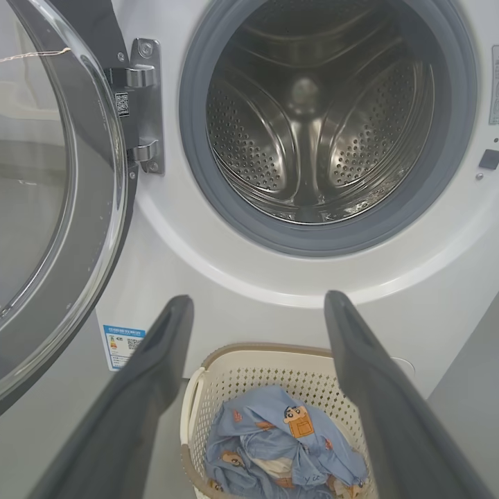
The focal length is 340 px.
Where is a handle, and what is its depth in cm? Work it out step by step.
Location: (195, 382)
Opposite edges: (180, 441), (197, 369)
Size in pixels = √((197 - 180)² + (441 - 369)²) = 74 px
Real size ≈ 8.7 cm
Distance = focal length × real size / size in pixels = 340 × 8.7 / 74 = 40.0 cm
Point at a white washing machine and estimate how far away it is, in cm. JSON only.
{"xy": [325, 182], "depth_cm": 45.3}
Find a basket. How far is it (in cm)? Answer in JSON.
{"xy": [244, 366], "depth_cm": 52.3}
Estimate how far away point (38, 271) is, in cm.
25.9
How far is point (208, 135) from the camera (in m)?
0.388
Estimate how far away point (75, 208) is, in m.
0.257
